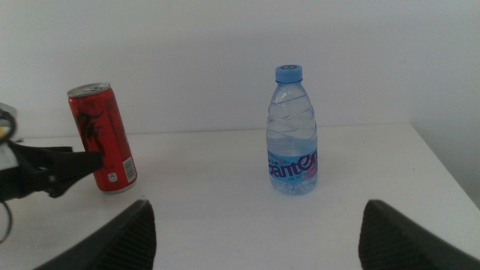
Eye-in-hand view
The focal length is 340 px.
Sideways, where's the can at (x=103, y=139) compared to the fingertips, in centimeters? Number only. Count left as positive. +18.6
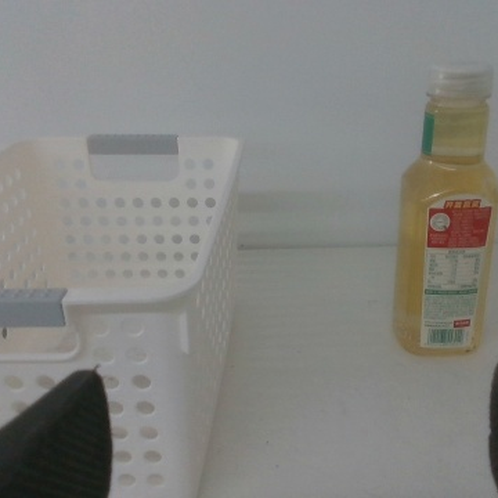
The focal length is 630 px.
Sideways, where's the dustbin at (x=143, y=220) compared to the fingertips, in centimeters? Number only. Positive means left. +11.7
